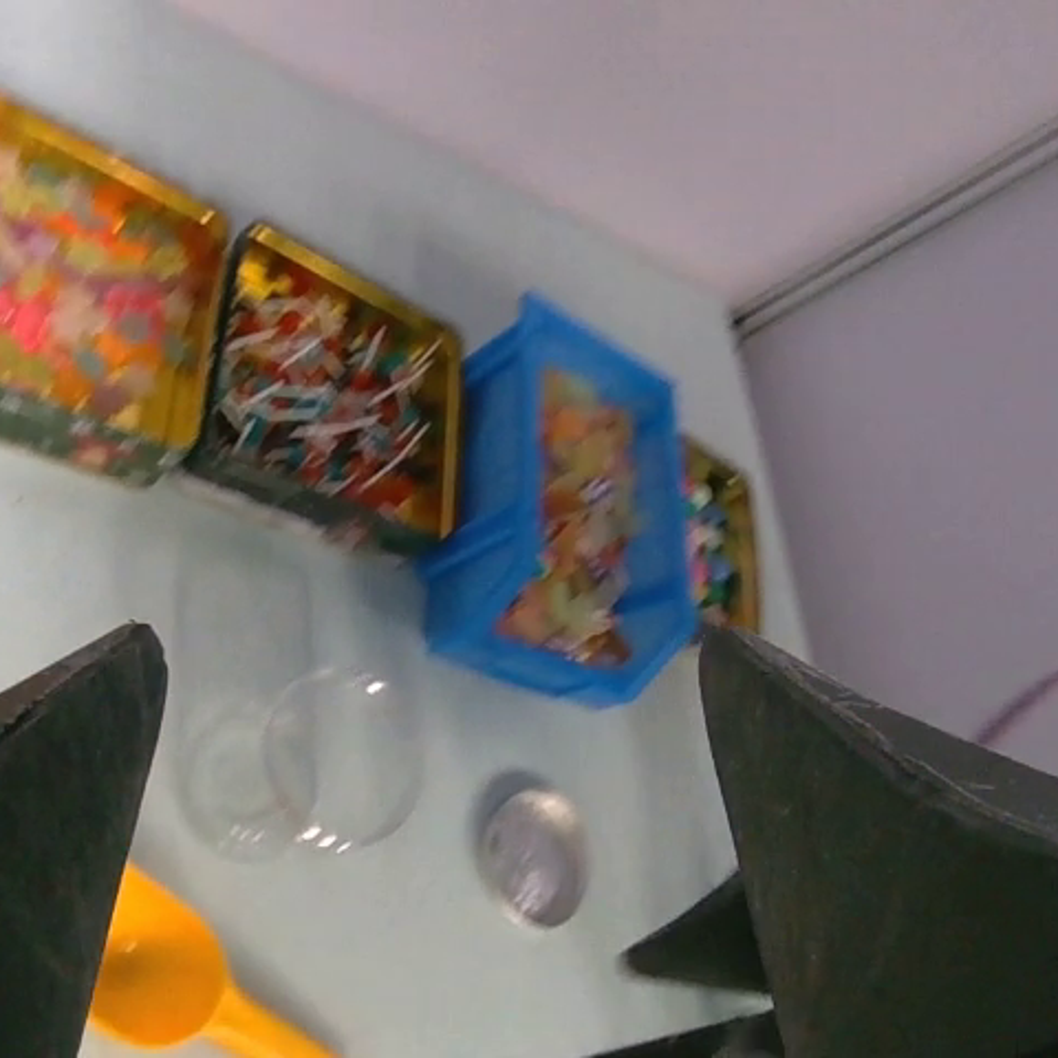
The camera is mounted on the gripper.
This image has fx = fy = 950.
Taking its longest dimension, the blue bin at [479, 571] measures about 25.2 cm.
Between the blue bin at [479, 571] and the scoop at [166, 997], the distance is 28.4 cm.
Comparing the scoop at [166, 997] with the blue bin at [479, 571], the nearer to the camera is the scoop.
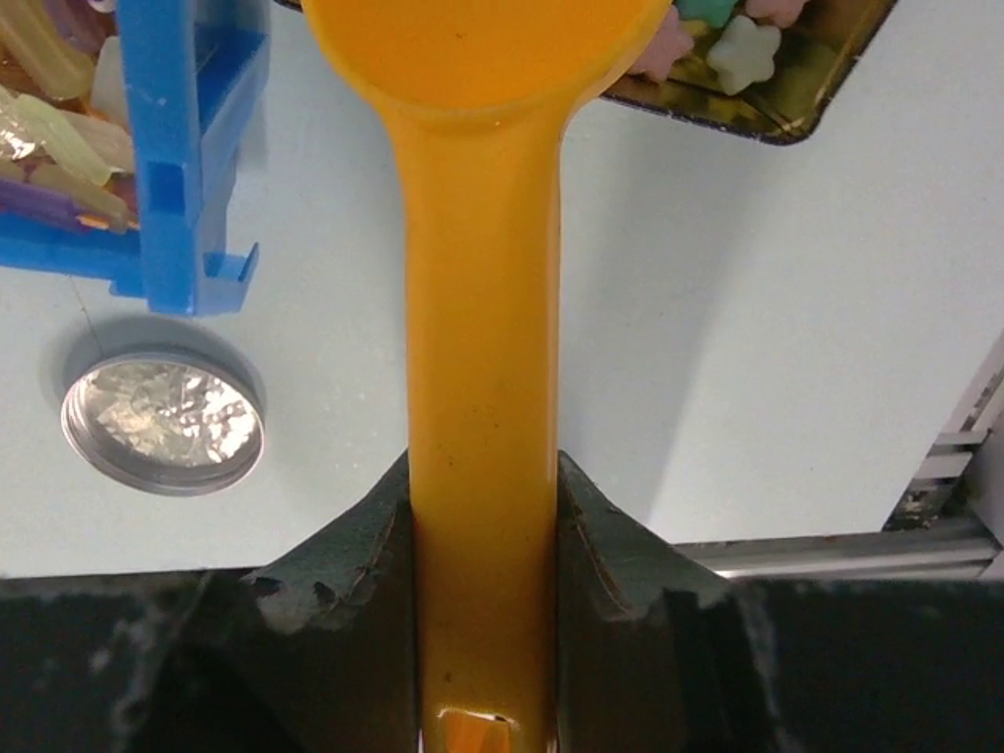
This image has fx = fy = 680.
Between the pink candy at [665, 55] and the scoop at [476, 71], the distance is 15.7 cm.
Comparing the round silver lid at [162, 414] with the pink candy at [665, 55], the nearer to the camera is the pink candy.
